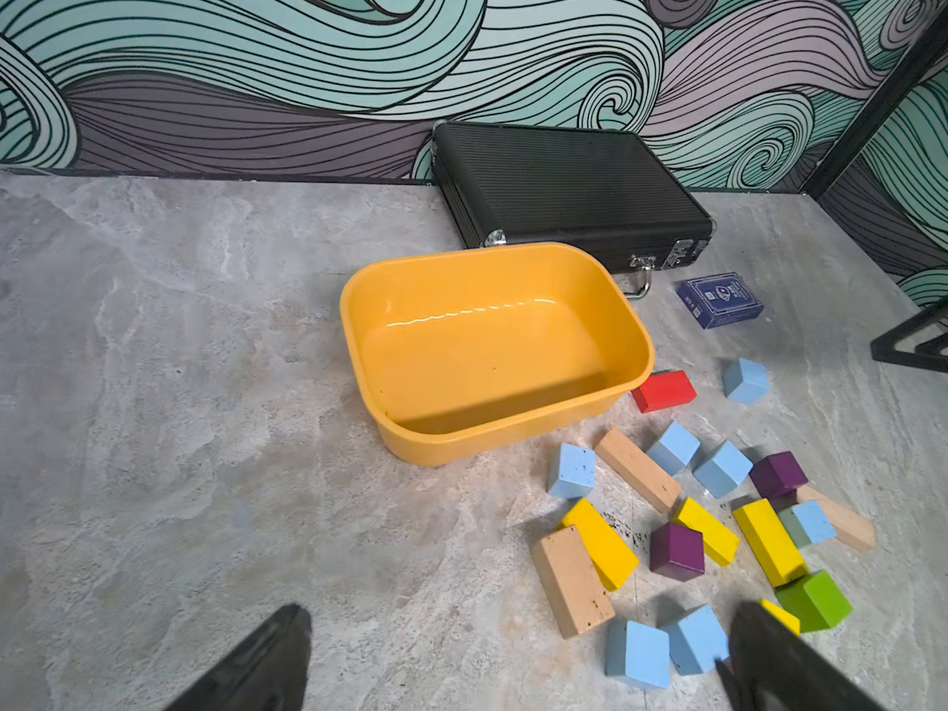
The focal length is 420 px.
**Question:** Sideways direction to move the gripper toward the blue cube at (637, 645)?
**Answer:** Right

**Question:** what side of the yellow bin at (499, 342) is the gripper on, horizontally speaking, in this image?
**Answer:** Right

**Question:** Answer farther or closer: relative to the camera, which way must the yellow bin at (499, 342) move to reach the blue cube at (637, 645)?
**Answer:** Closer

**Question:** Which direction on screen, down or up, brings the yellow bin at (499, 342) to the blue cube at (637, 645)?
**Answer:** Down

